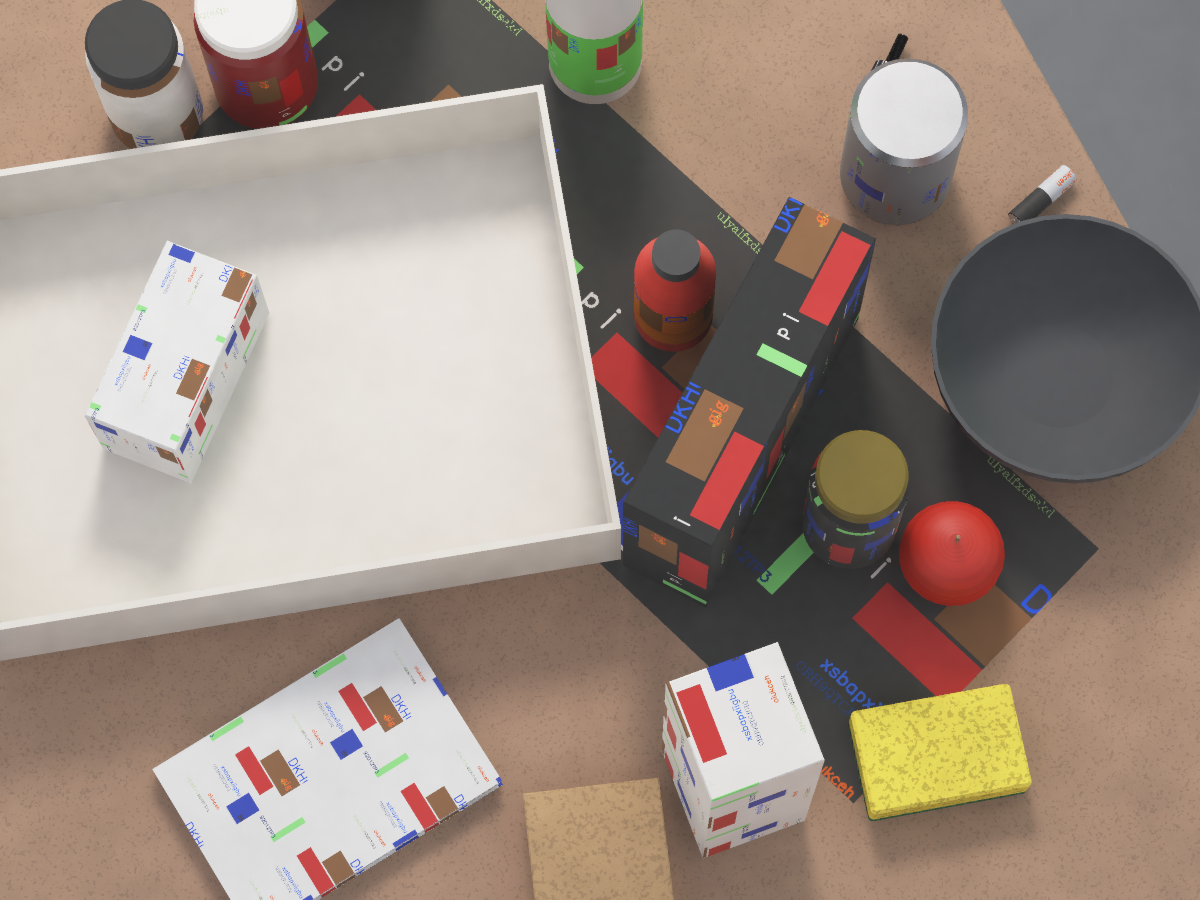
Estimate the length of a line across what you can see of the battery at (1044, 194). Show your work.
Real size ≈ 5.3 cm
Edge pixels: (1013, 223), (1071, 171)
Size in the image = sqrt((1071 - 1013)^2 + (223 - 171)^2) = 78 px
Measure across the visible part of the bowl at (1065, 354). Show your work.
Real size ≈ 17.9 cm
Edge pixels: (1065, 214), (1065, 482)
Size in the image = 482 - 214 = 268 px
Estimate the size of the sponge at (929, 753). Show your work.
Real size ≈ 10.4 cm
Edge pixels: (857, 767), (1021, 737)
Size in the image = sqrt((1021 - 857)^2 + (767 - 737)^2) = 167 px
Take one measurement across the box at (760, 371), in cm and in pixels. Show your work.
Real size ≈ 25.8 cm
Edge pixels: (651, 579), (840, 221)
Size in the image = sqrt((840 - 651)^2 + (579 - 221)^2) = 405 px
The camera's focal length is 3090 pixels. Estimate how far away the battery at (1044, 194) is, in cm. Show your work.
Depth = focal length * real size / size in the image = 3090 * 5.3 / 78 = 210.0 cm
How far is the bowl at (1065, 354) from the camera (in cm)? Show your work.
Depth = focal length * real size / size in the image = 3090 * 17.9 / 268 = 206.4 cm
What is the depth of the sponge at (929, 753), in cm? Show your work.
Depth = focal length * real size / size in the image = 3090 * 10.4 / 167 = 192.4 cm
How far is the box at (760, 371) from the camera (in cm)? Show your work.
Depth = focal length * real size / size in the image = 3090 * 25.8 / 405 = 196.8 cm
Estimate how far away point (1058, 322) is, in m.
2.01
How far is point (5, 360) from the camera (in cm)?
201.2
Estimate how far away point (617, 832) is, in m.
1.90
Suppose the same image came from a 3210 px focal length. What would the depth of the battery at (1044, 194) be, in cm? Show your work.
Depth = focal length * real size / size in the image = 3210 * 5.3 / 78 = 218.1 cm
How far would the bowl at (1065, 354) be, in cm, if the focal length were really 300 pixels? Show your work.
Depth = focal length * real size / size in the image = 300 * 17.9 / 268 = 20.0 cm
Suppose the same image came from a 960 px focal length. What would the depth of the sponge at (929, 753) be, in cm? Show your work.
Depth = focal length * real size / size in the image = 960 * 10.4 / 167 = 59.8 cm
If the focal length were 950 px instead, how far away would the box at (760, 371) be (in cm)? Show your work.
Depth = focal length * real size / size in the image = 950 * 25.8 / 405 = 60.5 cm
